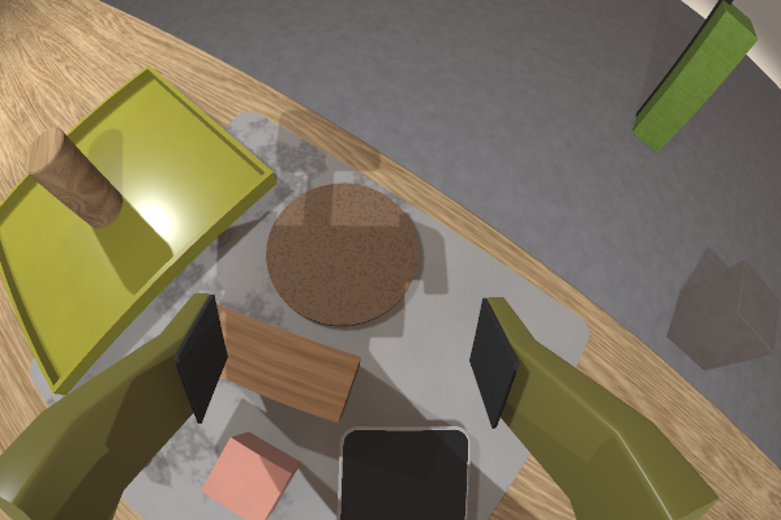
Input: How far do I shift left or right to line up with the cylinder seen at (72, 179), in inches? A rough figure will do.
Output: left: 7 inches
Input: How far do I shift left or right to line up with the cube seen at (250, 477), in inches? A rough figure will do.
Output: left: 2 inches
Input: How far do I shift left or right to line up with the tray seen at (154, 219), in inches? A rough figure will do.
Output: left: 6 inches
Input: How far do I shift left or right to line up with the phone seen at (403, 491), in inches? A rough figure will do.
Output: right: 1 inch
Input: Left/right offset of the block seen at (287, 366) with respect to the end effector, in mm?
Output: left: 31 millimeters
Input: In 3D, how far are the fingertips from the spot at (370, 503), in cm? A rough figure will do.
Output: 15 centimeters
